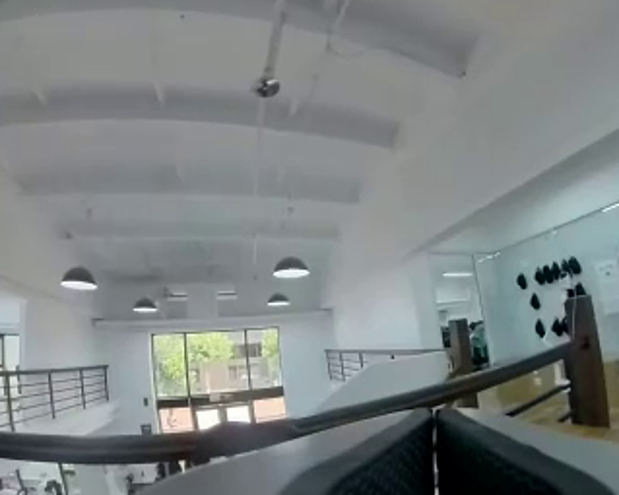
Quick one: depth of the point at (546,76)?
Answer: Roughly 143 centimetres from the viewpoint.
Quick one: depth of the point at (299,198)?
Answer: Roughly 486 centimetres from the viewpoint.
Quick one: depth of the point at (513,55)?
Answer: Roughly 171 centimetres from the viewpoint.
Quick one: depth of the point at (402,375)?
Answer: Roughly 236 centimetres from the viewpoint.
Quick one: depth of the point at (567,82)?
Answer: Roughly 126 centimetres from the viewpoint.
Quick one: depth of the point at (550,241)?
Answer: Roughly 302 centimetres from the viewpoint.
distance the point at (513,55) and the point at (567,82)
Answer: Somewhere around 64 centimetres.
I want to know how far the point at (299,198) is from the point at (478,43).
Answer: Roughly 337 centimetres.
